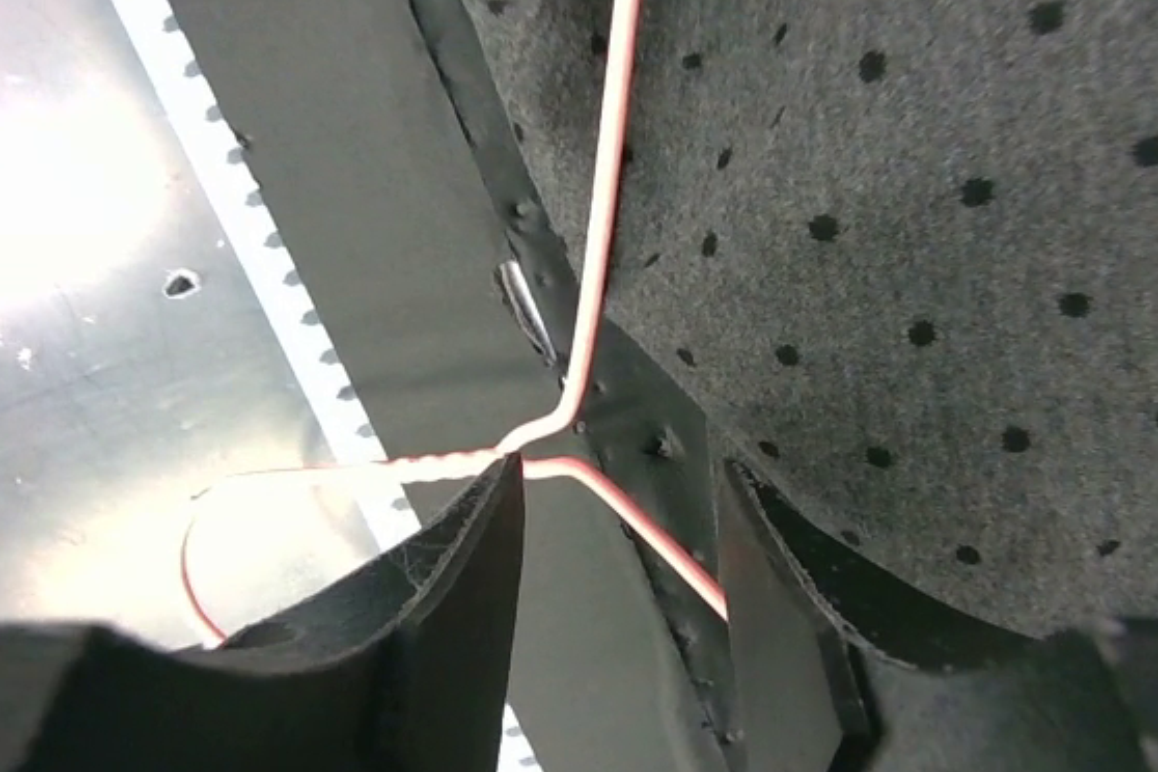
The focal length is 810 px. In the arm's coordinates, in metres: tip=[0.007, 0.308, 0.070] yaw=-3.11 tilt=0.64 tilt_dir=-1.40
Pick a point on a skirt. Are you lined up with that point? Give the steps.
Skirt: at (968, 177)
Going straight down, the gripper lands at: (645, 397)
Gap right in the picture ≈ 0.051 m
Gap up in the picture ≈ 0.053 m
Picture right, in the arm's axes = (cos(yaw), sin(yaw)) = (cos(-3.11), sin(-3.11)) = (-1.000, -0.032)
Picture up, in the arm's axes = (-sin(yaw), cos(yaw)) = (0.032, -1.000)
Move = gap right × picture right + gap up × picture up = 0.051 × (-1.000, -0.032) + 0.053 × (0.032, -1.000) = (-0.049, -0.055) m
Target = tip + move = (0.007, 0.308) + (-0.049, -0.055) = (-0.042, 0.253) m
Distance to move = √((-0.049)² + (-0.055)²) = 0.074 m
Lined up (within 0.02 m)? 0.074 ≥ 0.02, so no
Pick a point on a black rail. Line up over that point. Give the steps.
Black rail: at (324, 135)
Going straight down, the gripper lands at: (645, 397)
Gap right in the picture ≈ -0.077 m
Gap up in the picture ≈ 0.064 m
Picture right, in the arm's axes = (cos(yaw), sin(yaw)) = (cos(-3.11), sin(-3.11)) = (-1.000, -0.032)
Picture up, in the arm's axes = (-sin(yaw), cos(yaw)) = (0.032, -1.000)
Move = gap right × picture right + gap up × picture up = -0.077 × (-1.000, -0.032) + 0.064 × (0.032, -1.000) = (0.079, -0.062) m
Target = tip + move = (0.007, 0.308) + (0.079, -0.062) = (0.086, 0.246) m
Distance to move = √(0.079² + (-0.062)²) = 0.100 m
Lined up to begin with (within 0.02 m)? 0.100 ≥ 0.02, so no
